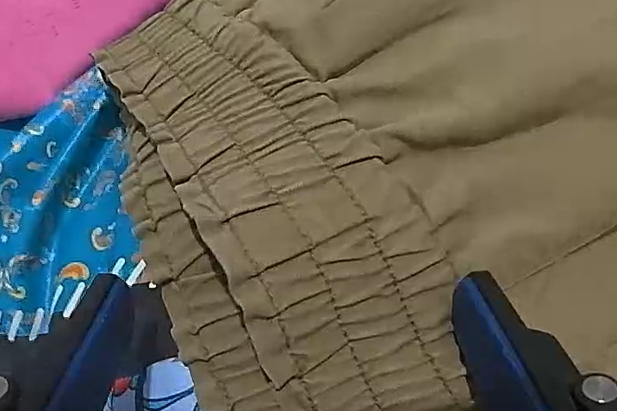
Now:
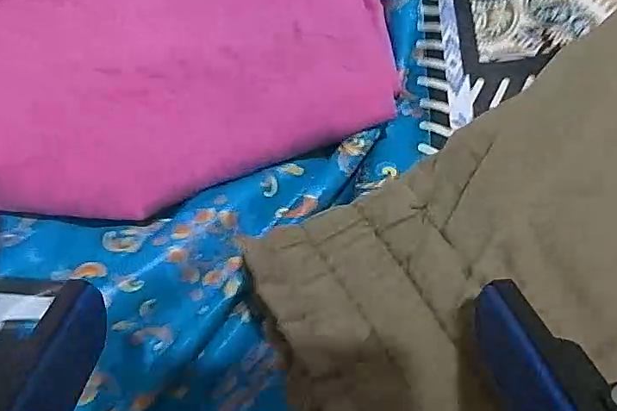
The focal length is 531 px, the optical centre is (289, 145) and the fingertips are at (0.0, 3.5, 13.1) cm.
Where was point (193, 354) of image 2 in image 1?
[78, 163]
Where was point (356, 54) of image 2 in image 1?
out of view
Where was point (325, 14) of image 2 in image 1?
out of view
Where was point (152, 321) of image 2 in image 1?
[51, 150]
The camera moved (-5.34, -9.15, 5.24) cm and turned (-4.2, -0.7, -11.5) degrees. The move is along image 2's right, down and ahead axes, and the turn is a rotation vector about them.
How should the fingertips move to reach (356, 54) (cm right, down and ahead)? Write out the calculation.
Match in image 1: out of view, so can't triangulate
Depth by eye ≈ 19.5 cm
Right of the camera = (x − centre x) × depth / focal length = (356 − 289) × 19.5 / 531 = 2.5 cm
Down from the camera = (y − centre y) × depth / focal length = (54 − 145) × 19.5 / 531 = -3.3 cm
From the fingertips = (right, down, depth) − fingertips = (2.5, -3.3, 19.5) − (0.0, 3.5, 13.1) = (2.5, -6.8, 6.4) cm
Between the fingers? no
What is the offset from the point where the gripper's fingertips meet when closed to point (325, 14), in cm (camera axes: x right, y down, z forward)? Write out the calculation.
Match in image 1: out of view, so can't triangulate
Depth by eye ≈ 21.0 cm
Right of the camera = (x − centre x) × depth / focal length = (325 − 289) × 21.0 / 531 = 1.4 cm
Down from the camera = (y − centre y) × depth / focal length = (14 − 145) × 21.0 / 531 = -5.2 cm
From the fingertips = (right, down, depth) − fingertips = (1.4, -5.2, 21.0) − (0.0, 3.5, 13.1) = (1.4, -8.7, 7.9) cm
Between the fingers? no
